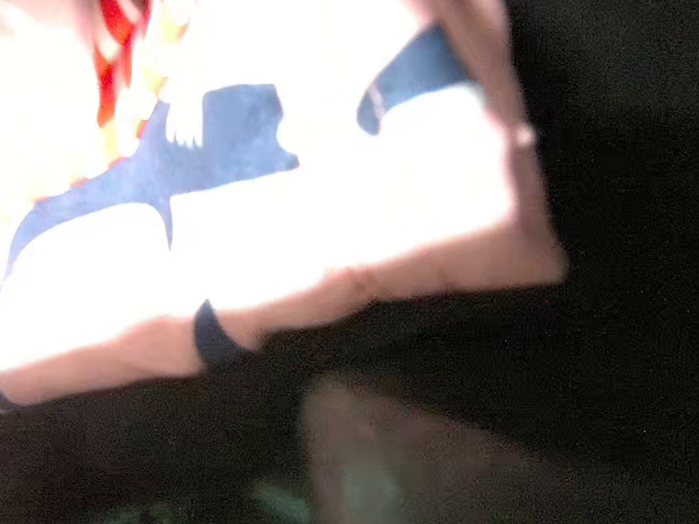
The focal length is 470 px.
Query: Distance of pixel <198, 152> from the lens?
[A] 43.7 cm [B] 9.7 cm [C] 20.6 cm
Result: [B]
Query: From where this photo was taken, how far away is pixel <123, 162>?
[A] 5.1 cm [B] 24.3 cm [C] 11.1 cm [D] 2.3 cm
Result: [C]
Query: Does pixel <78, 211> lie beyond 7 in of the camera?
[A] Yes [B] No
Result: [B]
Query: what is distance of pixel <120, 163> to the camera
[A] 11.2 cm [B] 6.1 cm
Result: [A]
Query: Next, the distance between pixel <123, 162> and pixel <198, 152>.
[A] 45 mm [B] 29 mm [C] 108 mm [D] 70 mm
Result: [B]
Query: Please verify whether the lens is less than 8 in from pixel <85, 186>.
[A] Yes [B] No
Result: [A]
